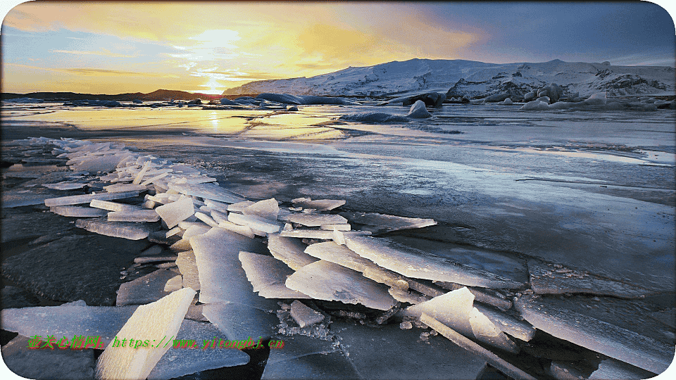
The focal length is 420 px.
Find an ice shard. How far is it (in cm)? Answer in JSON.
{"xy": [424, 263], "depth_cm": 184.9}
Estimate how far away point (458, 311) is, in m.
1.503
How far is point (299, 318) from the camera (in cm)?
154.0
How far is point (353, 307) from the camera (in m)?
1.661
